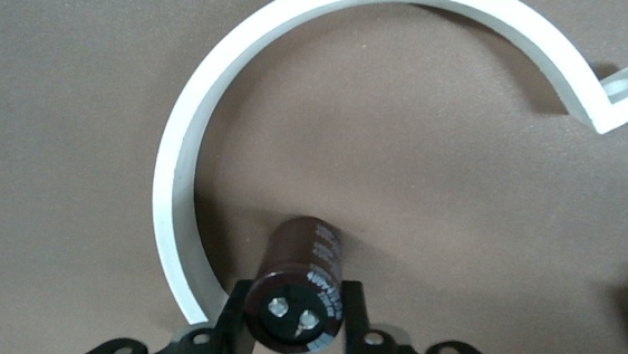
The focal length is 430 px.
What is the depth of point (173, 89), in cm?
16.0
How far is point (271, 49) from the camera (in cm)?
15.5
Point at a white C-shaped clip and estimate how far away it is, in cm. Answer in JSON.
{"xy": [200, 127], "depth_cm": 14.8}
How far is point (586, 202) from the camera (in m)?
0.16
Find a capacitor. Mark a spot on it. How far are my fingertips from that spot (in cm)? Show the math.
Where the fingertips would meet: at (297, 324), depth: about 16.4 cm
Capacitor: at (300, 283), depth: about 12.9 cm
Forward = object depth - fingertip depth = 12.9 - 16.4 = -3.5 cm
Right of the fingertips: about 0.3 cm
Down from the fingertips: about -2.6 cm
Straight-line distance = sqrt(forward^2 + right^2 + down^2) = sqrt((-3.5)^2 + 0.3^2 + (-2.6)^2) = 4.4 cm
